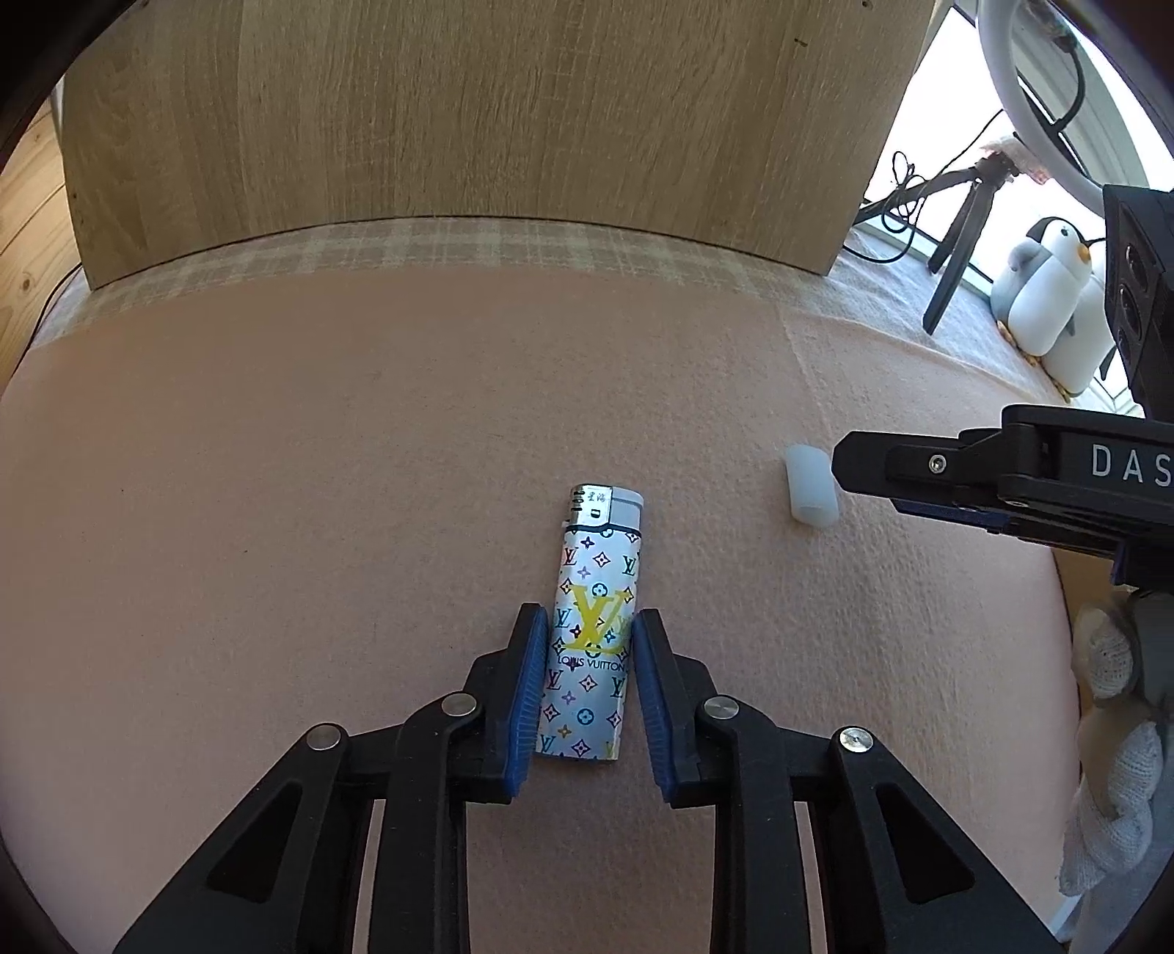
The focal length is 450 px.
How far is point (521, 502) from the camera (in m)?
0.135
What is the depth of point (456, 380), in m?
0.149
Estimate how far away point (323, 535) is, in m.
0.117
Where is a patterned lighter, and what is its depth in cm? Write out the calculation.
Position in the image: (585, 687)
Opposite edges: (553, 617), (629, 627)
Span in pixels = sqrt((629 - 553)^2 + (627 - 617)^2) = 77 px
Actual span ≈ 2.0 cm
Depth = focal length * actual span / span in pixels = 450 * 2.0 / 77 = 11.7 cm
